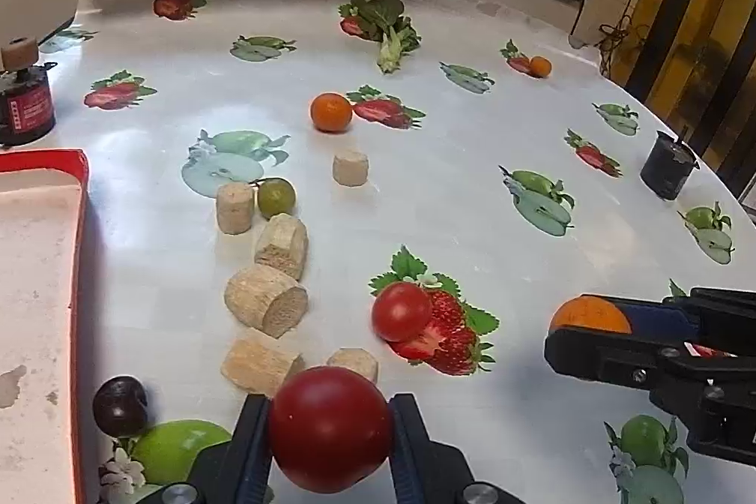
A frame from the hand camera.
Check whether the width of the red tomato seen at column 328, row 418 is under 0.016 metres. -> No.
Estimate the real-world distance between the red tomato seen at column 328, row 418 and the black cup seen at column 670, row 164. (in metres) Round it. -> 0.54 metres.
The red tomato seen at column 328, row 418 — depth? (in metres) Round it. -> 0.10 metres.
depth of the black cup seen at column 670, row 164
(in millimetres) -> 419 millimetres.
